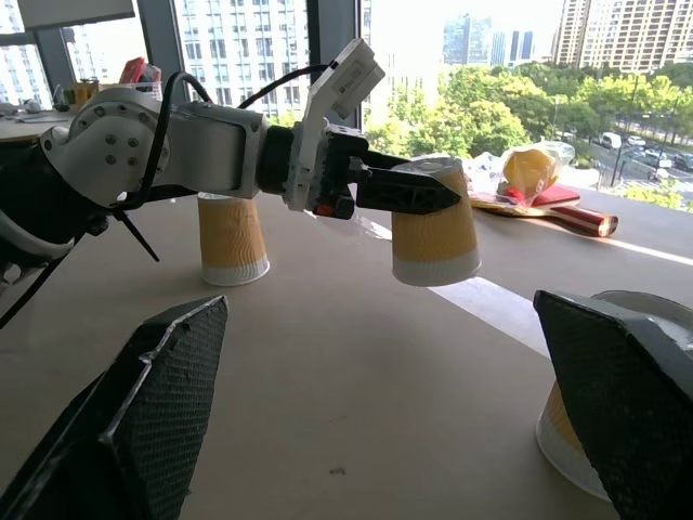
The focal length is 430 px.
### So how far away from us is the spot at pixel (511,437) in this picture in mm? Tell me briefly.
245 millimetres from the camera.

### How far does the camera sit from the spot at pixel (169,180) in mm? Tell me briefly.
Maybe 294 millimetres.

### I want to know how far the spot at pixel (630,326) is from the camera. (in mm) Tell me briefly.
Somewhere near 71 millimetres.

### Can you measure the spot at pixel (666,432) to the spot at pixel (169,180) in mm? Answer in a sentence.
I'd say 294 millimetres.

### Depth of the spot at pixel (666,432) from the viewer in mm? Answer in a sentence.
That's 62 millimetres.

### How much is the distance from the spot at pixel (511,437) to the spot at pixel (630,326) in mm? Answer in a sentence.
I'd say 201 millimetres.

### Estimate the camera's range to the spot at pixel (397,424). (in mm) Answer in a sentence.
The camera is 259 millimetres from the spot at pixel (397,424).

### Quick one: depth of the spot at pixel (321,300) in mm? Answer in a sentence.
That's 393 millimetres.

